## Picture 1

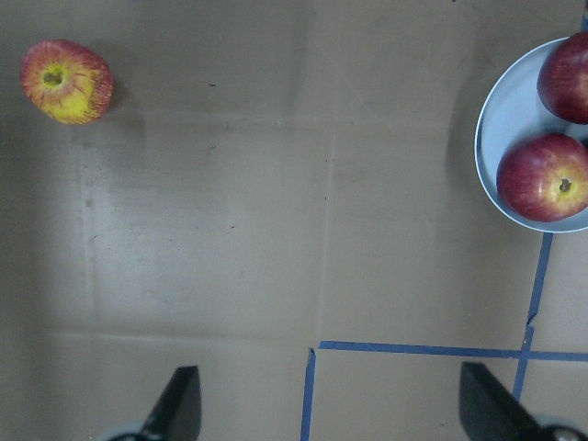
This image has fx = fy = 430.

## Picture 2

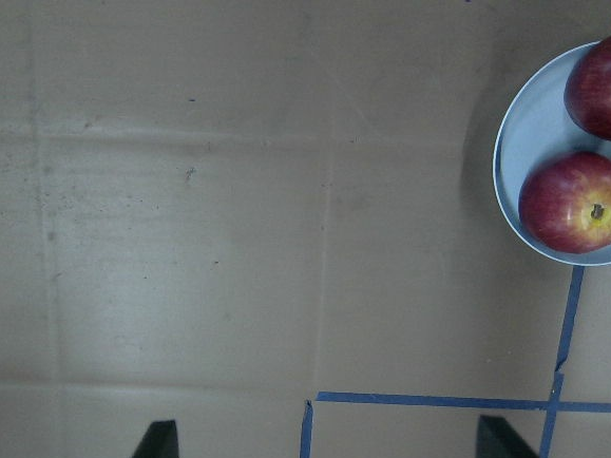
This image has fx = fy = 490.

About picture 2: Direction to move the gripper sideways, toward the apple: right.
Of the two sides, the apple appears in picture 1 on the left.
